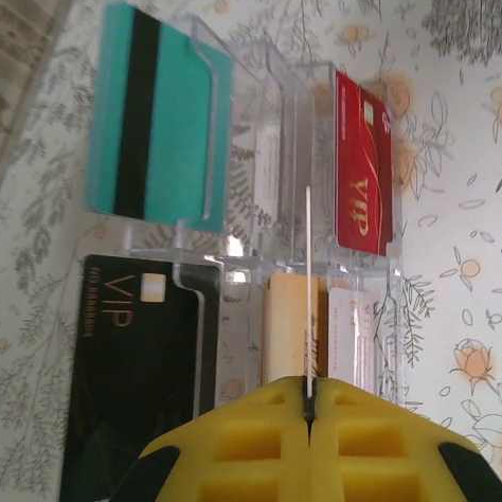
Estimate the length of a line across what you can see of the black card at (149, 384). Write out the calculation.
Real size: about 5.1 cm
Endpoints: (73, 377), (213, 391)
Apparent size = sqrt((213 - 73)^2 + (391 - 377)^2) = 141 px
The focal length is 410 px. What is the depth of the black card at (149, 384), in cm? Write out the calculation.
Depth = focal length * real size / apparent size = 410 * 5.1 / 141 = 14.8 cm
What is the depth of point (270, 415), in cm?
7.2
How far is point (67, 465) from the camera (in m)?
0.140
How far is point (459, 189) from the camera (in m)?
0.226
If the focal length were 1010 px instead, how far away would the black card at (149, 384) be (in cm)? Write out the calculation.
Depth = focal length * real size / apparent size = 1010 * 5.1 / 141 = 36.5 cm
